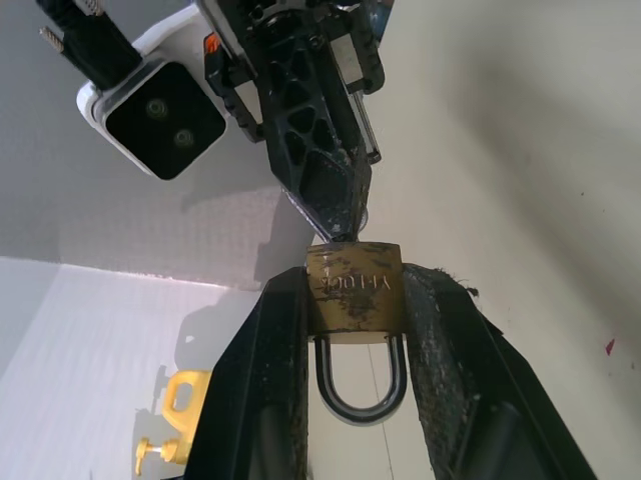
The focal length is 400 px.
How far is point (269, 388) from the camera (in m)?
0.061
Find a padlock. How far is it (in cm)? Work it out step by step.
Position in the image: (355, 279)
Edge pixels: (356, 243), (359, 424)
Apparent size = √((359 − 356)² + (424 − 243)²) = 181 px
True size ≈ 4.2 cm
Depth = focal length × true size / apparent size = 400 × 4.2 / 181 = 9.3 cm
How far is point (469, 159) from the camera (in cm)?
27.0
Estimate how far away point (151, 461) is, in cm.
57.6
